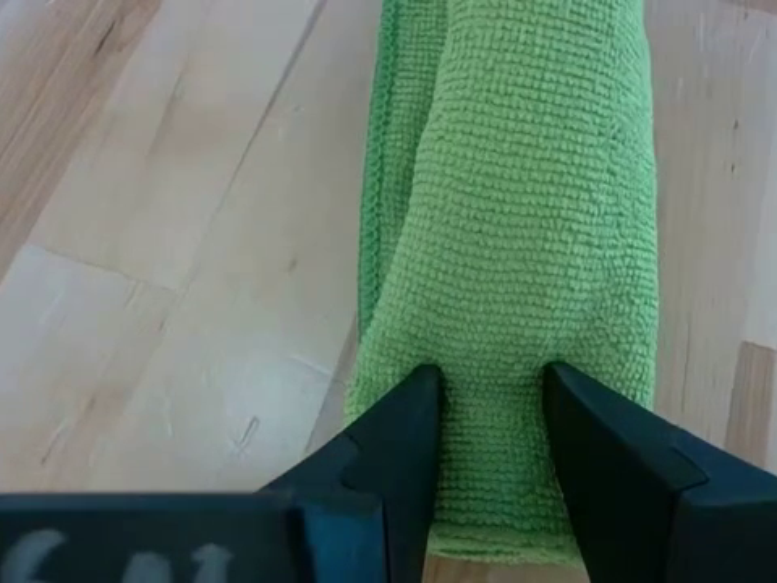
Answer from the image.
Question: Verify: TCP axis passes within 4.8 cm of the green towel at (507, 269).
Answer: Yes

